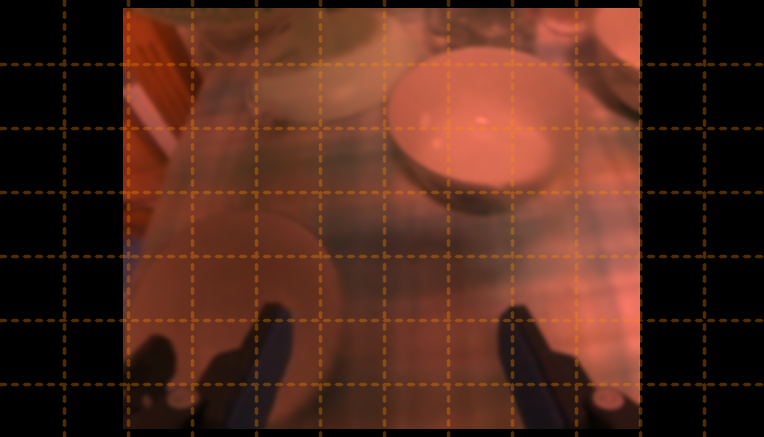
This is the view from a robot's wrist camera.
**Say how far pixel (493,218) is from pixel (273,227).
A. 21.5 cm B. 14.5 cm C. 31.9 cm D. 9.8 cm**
B

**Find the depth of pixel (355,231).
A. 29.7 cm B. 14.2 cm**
A

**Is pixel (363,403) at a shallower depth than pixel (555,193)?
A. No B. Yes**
B

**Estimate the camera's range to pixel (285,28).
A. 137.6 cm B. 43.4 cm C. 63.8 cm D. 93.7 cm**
B

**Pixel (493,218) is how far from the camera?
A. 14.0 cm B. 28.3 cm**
B

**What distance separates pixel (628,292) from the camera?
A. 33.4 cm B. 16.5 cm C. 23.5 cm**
C

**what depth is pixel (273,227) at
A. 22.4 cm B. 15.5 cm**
A

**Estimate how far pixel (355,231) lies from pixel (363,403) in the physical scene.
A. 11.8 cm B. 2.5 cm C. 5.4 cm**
A

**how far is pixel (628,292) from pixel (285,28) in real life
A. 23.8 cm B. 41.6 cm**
B

